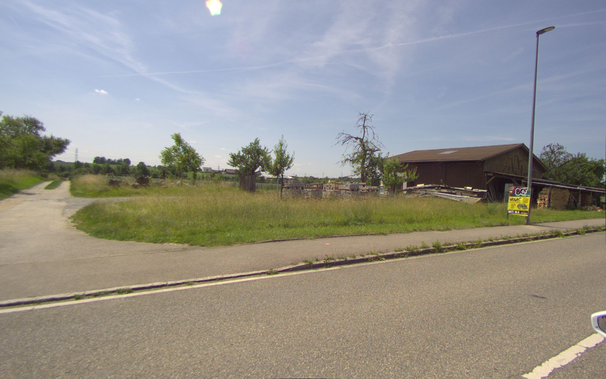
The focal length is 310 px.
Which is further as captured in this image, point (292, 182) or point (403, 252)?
point (292, 182)

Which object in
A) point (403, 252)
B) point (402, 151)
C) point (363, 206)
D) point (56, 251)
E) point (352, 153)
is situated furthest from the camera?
point (402, 151)

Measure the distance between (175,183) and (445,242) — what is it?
23.3 metres

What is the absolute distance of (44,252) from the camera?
5.78 metres

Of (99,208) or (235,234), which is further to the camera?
(99,208)

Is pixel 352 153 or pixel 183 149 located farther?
pixel 183 149

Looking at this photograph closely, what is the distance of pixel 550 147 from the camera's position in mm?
50739

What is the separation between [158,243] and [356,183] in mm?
14282

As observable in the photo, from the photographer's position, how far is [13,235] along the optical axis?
295 inches

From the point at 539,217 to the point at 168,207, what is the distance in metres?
16.6

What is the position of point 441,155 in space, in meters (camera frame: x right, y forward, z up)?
(15.25, 34.90, 3.90)

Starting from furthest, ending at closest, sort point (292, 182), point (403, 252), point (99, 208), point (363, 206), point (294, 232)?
point (292, 182), point (99, 208), point (363, 206), point (294, 232), point (403, 252)

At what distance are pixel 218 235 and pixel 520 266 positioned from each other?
6.47 m

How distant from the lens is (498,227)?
1120 centimetres

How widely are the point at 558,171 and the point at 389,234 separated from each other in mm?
54155

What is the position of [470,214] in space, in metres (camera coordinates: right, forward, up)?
(7.52, 14.15, -0.98)

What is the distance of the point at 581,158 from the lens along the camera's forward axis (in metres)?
53.7

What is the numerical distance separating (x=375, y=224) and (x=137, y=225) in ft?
23.7

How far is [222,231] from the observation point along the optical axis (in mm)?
7921

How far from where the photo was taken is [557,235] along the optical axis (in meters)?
10.9

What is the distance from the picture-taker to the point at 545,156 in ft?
162

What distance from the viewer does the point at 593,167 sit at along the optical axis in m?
52.0

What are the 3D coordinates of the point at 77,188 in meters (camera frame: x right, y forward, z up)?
(-16.97, 23.14, 0.26)
